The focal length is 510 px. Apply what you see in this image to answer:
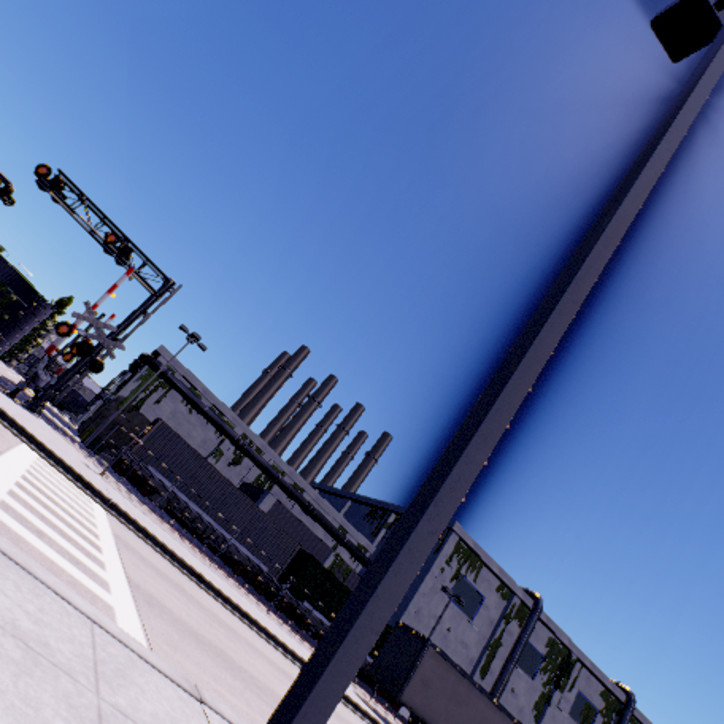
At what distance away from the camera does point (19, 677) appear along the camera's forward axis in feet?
8.21

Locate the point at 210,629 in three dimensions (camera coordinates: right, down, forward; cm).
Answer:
(-309, 538, 1013)

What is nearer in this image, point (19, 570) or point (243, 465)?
point (19, 570)

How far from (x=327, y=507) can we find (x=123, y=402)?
75.6 feet

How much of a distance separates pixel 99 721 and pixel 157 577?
896 centimetres

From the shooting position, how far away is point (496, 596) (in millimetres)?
51622

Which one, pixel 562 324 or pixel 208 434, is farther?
pixel 208 434

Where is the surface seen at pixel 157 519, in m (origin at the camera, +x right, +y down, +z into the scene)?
(-10.17, 7.82, 24.53)

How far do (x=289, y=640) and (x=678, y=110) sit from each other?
21264 mm

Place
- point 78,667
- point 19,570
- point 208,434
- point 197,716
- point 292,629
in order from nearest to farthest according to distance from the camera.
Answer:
point 78,667
point 19,570
point 197,716
point 292,629
point 208,434

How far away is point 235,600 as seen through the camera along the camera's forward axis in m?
17.0

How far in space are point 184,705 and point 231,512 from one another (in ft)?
94.8

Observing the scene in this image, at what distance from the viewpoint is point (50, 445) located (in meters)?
14.8

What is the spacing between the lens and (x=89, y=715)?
2741mm

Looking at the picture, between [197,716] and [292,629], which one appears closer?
[197,716]

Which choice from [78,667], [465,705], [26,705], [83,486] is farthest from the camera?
[465,705]

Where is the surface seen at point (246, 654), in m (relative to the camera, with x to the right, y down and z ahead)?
(-2.52, 6.29, 10.92)

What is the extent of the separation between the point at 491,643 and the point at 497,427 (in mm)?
54647

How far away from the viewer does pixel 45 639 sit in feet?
10.2

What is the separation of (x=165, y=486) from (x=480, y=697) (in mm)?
19494

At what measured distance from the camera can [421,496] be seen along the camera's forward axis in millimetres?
3138

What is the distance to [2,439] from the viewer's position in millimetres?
10877

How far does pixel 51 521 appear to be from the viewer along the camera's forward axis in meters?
7.56
